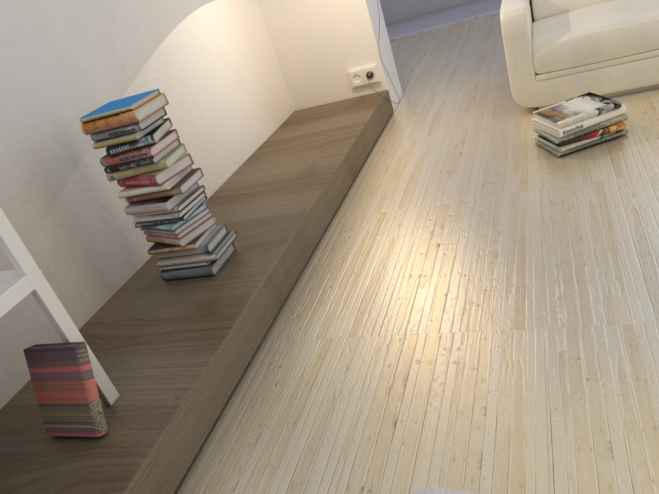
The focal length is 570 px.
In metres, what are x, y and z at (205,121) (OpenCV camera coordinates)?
(-0.67, -0.68, 3.08)

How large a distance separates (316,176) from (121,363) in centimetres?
135

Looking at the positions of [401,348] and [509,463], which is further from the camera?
[401,348]

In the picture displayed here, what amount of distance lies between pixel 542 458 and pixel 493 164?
1694 millimetres

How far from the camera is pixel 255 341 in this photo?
1.96 meters

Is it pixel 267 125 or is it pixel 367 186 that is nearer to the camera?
pixel 367 186

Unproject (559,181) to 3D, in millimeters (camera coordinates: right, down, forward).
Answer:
(956, -272, 2372)

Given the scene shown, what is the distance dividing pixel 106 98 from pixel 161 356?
4.00 ft

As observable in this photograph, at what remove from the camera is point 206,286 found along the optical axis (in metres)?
2.15

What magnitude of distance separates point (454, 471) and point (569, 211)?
1.22m

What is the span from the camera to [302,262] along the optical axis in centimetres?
237

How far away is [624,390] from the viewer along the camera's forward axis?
1.38 m

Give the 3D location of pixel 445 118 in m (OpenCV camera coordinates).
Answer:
(0.71, -0.79, 3.51)

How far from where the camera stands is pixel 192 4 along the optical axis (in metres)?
3.08

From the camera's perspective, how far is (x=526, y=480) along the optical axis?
4.10 feet

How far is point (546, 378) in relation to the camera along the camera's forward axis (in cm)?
148

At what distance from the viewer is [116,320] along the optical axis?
2135mm

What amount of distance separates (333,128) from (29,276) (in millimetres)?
2287

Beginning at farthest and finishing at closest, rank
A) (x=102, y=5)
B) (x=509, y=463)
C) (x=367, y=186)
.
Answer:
(x=367, y=186)
(x=102, y=5)
(x=509, y=463)

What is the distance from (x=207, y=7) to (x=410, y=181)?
1550 mm

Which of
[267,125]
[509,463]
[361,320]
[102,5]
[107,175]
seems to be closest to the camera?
[509,463]

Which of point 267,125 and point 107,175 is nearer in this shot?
point 107,175

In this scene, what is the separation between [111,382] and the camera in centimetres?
168
